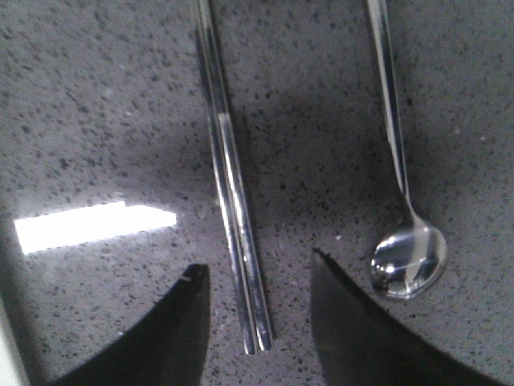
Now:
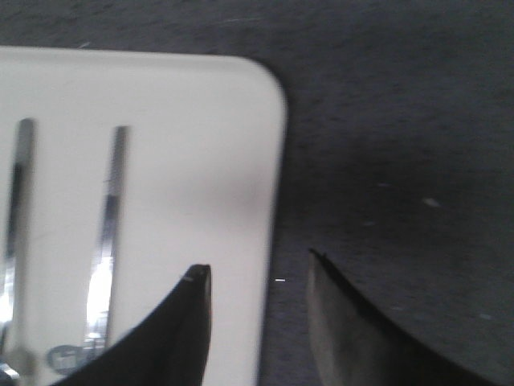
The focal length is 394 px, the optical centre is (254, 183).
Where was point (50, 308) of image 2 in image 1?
out of view
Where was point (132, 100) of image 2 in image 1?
out of view
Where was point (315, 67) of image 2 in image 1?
out of view
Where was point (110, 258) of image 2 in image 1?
out of view
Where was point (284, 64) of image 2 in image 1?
out of view
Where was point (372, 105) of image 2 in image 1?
out of view
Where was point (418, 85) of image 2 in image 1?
out of view
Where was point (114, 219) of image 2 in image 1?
out of view
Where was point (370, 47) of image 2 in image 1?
out of view
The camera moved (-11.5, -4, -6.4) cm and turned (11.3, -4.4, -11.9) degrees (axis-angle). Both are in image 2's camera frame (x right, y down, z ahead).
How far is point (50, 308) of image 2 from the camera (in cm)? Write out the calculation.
In image 1: out of view, so can't triangulate
Depth by eye ≈ 23.8 cm
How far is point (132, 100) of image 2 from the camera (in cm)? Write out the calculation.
In image 1: out of view, so can't triangulate
Depth by eye ≈ 23.4 cm
